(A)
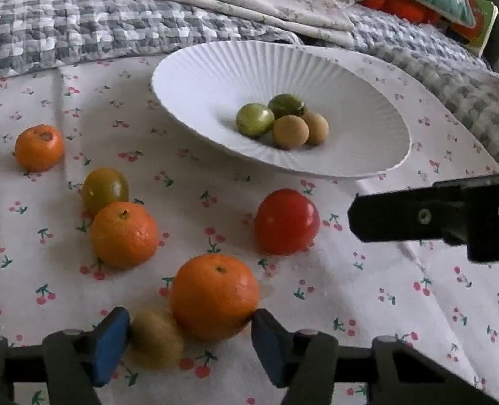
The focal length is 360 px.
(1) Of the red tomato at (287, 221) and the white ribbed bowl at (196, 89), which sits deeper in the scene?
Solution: The white ribbed bowl.
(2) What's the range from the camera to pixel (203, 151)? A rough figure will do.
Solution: 11 inches.
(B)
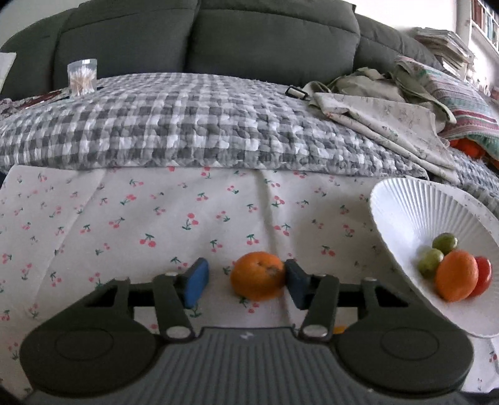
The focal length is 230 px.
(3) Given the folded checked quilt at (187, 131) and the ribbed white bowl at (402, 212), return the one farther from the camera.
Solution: The folded checked quilt.
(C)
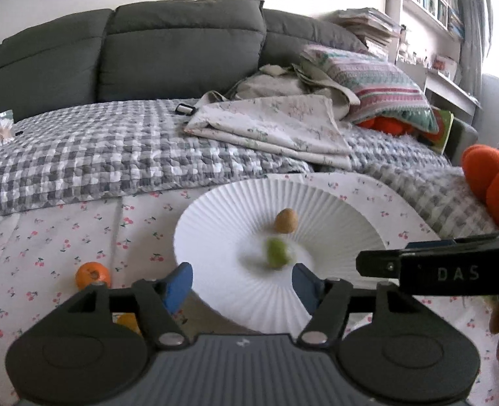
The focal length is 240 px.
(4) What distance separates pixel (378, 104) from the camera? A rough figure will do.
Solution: 20 inches.
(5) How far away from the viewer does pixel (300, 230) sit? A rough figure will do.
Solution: 11 inches.
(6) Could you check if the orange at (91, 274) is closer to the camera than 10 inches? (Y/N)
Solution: Y.
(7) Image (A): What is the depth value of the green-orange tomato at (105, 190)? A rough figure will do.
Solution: 8 inches.
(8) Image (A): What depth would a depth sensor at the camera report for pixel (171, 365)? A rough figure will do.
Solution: 6 inches.
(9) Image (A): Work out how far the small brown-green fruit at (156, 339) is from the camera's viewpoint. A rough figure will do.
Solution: 6 inches.
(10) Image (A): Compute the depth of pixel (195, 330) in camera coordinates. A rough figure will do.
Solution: 6 inches.
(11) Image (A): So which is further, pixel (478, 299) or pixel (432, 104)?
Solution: Pixel (432, 104).
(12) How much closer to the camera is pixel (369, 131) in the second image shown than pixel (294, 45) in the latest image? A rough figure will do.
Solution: 19 inches.
